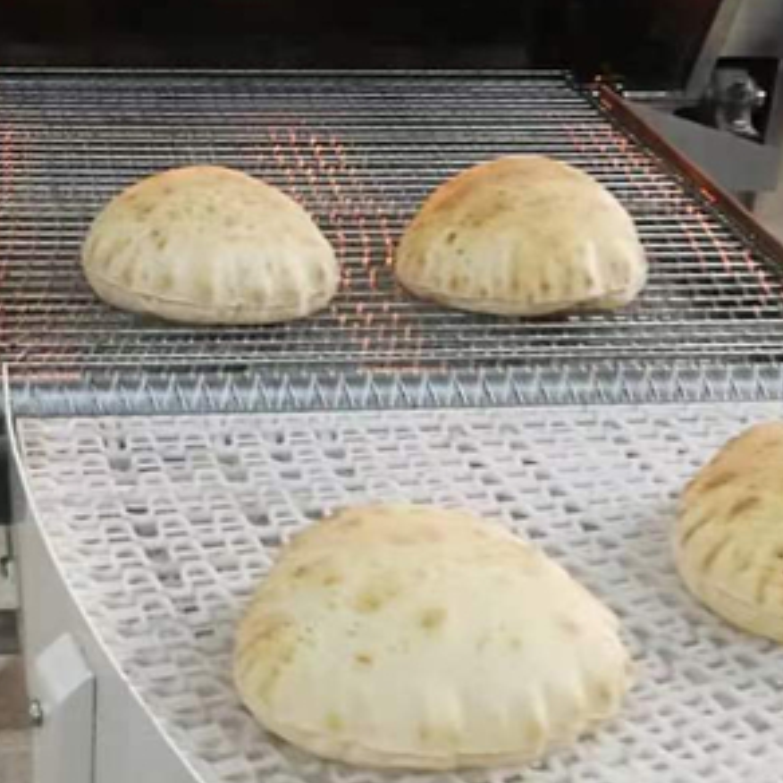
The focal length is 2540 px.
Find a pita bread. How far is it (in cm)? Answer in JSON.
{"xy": [425, 644], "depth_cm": 153.0}
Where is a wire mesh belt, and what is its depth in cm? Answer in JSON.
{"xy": [360, 215], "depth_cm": 206.2}
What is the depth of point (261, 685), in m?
1.50
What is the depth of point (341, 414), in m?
1.76
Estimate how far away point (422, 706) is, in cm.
149.7
